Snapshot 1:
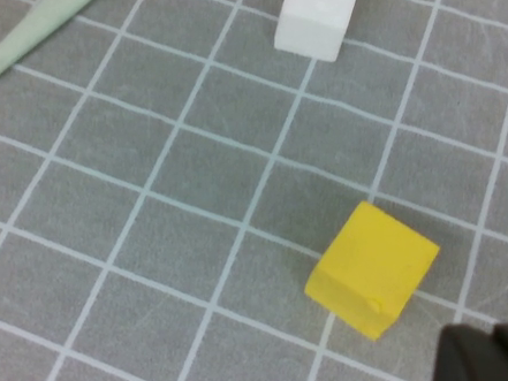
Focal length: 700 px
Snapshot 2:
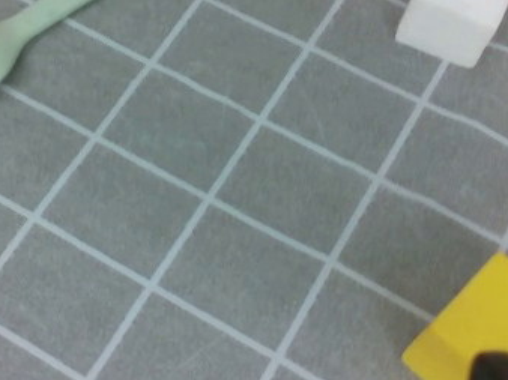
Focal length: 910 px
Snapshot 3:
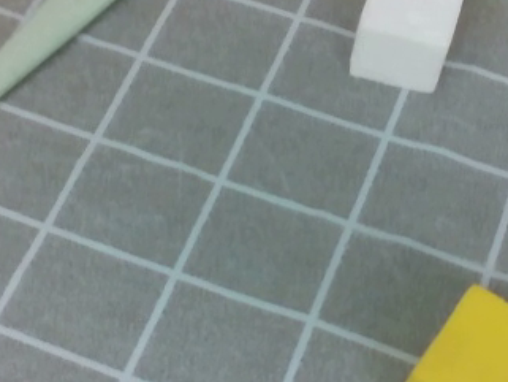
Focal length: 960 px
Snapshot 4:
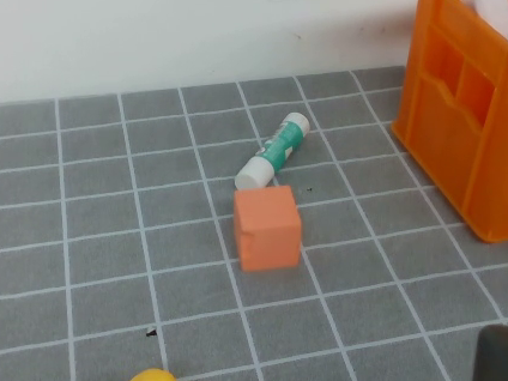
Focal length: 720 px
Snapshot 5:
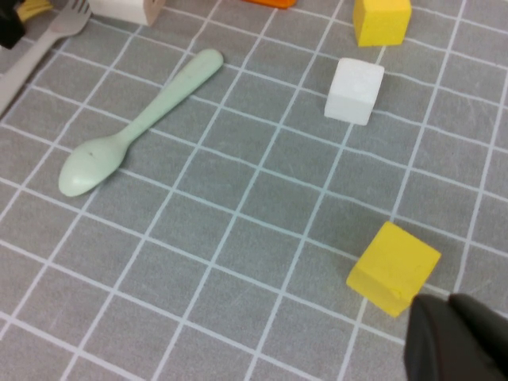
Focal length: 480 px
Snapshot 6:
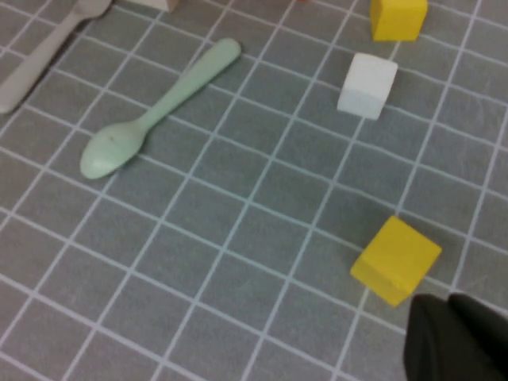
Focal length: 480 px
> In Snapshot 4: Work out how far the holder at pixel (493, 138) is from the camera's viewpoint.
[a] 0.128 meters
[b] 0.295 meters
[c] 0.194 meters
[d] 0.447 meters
[d] 0.447 meters
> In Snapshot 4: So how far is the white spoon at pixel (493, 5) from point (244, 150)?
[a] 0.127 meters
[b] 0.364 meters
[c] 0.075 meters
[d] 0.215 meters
[d] 0.215 meters
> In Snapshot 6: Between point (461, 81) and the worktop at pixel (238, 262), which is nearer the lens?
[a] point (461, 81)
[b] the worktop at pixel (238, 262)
[b] the worktop at pixel (238, 262)
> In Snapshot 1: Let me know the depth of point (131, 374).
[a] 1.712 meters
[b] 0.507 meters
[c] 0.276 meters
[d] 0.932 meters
[c] 0.276 meters
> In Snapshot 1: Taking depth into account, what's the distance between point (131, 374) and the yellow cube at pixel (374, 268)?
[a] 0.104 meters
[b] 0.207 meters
[a] 0.104 meters
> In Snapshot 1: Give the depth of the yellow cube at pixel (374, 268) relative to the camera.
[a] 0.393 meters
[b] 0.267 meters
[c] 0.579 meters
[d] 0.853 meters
[b] 0.267 meters
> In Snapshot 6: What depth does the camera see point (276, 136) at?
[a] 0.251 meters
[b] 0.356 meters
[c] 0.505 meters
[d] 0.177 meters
[b] 0.356 meters
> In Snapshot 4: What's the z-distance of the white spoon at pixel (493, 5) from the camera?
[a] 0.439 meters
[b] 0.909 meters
[a] 0.439 meters
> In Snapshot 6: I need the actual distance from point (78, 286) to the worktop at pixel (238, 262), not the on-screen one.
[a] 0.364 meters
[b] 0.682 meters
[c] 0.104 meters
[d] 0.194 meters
[c] 0.104 meters
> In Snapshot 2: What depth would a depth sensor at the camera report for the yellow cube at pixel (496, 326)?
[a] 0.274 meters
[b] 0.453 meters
[a] 0.274 meters
